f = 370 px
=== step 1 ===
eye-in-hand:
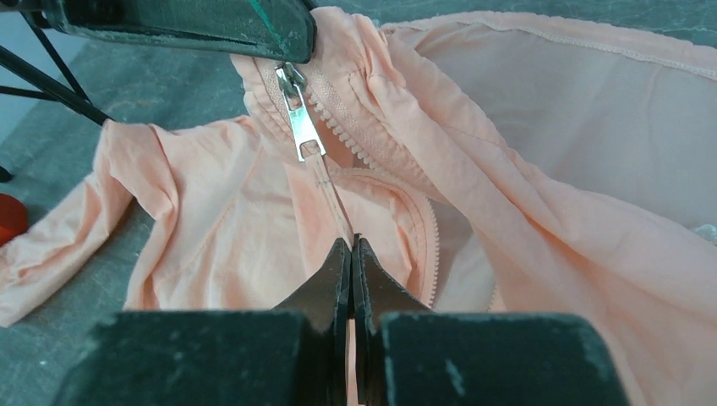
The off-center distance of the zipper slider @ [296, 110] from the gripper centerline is 19 millimetres to the left.
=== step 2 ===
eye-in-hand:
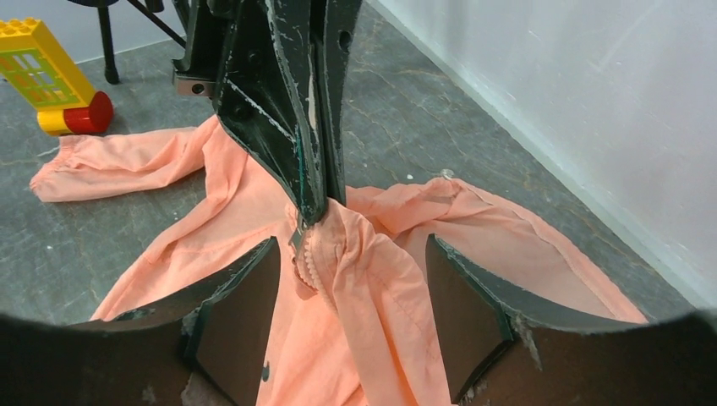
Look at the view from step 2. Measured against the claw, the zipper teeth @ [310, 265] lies left.
